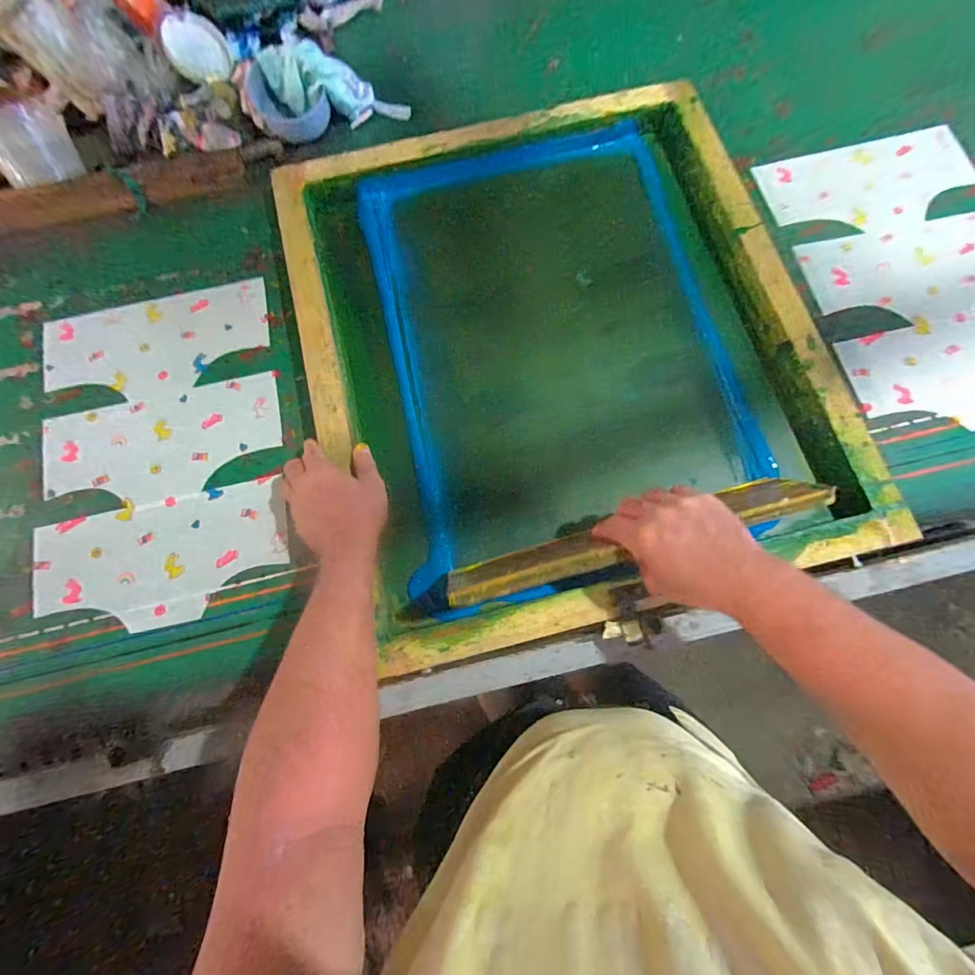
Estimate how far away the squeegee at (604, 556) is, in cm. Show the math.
Edge pixels: (445, 593), (821, 485)
Real size ≈ 41.3 cm
Size in the image = √((821 − 445)² + (593 − 485)²) = 391 px
Focal length ≈ 450 px
Distance from the camera = focal length × real size ÷ size in the image = 450 × 41.3 ÷ 391 = 47.5 cm
